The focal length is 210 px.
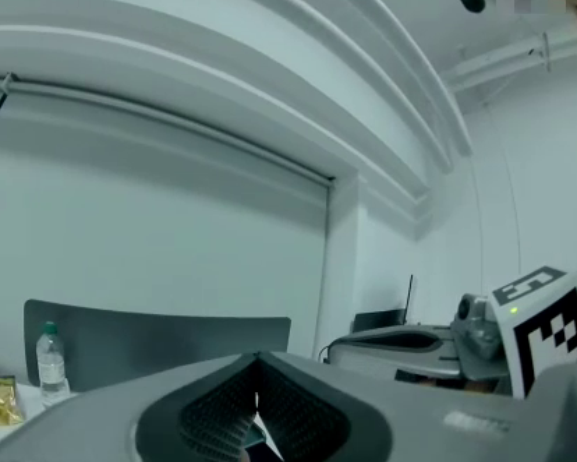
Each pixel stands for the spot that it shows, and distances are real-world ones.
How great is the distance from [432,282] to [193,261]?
192.5 centimetres

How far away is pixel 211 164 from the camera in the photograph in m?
0.900

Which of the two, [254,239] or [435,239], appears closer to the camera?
[254,239]

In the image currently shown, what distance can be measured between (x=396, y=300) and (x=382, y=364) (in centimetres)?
162.3

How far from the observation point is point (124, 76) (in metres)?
0.567

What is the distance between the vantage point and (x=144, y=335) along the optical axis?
1.425 feet

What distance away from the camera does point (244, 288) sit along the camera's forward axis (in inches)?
36.38

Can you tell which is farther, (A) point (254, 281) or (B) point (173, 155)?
(A) point (254, 281)

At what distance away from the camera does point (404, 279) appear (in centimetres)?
161.0

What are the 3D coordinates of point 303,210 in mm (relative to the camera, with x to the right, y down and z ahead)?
(84, -120, 1209)

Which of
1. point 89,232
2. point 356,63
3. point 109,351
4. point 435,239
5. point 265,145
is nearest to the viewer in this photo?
point 109,351

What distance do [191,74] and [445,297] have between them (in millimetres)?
2263

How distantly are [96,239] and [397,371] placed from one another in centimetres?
89.7

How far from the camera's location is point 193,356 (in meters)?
0.505

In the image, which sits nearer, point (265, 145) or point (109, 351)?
point (109, 351)

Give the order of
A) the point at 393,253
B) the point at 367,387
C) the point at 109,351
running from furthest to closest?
the point at 393,253
the point at 109,351
the point at 367,387

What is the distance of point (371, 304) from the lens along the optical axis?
49.92 inches

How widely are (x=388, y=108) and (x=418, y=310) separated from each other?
170.9 cm

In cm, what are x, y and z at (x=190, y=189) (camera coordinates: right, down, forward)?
(-41.2, -18.4, 82.8)

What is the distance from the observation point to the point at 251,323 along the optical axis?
63.2cm

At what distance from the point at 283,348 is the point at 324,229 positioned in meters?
0.774

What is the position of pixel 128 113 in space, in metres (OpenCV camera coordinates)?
(-0.654, -0.518, 0.688)

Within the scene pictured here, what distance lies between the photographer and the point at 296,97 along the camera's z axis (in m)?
0.996
